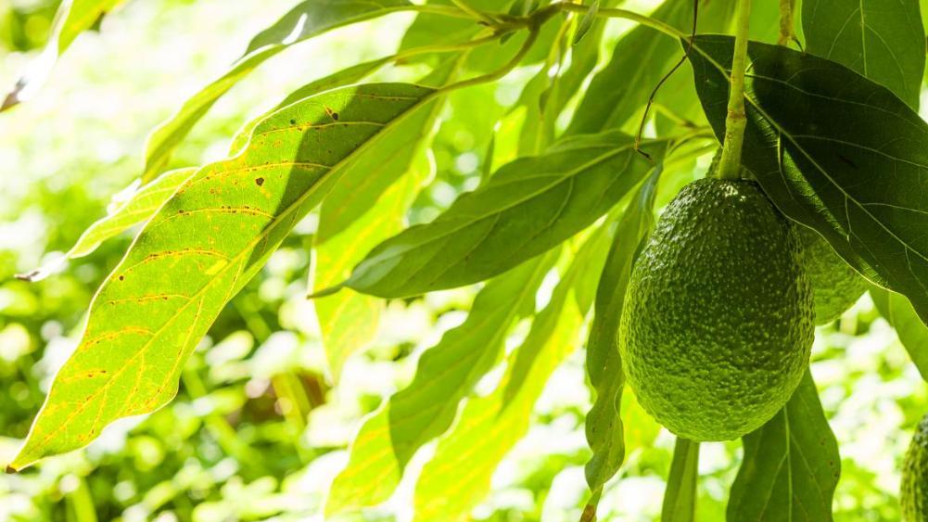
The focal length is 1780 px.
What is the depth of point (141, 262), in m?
0.66
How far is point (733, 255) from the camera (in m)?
0.65
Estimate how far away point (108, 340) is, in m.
0.66
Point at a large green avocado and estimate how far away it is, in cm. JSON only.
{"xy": [718, 311], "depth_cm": 64.3}
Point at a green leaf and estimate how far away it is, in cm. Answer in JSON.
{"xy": [209, 257], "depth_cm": 67.3}
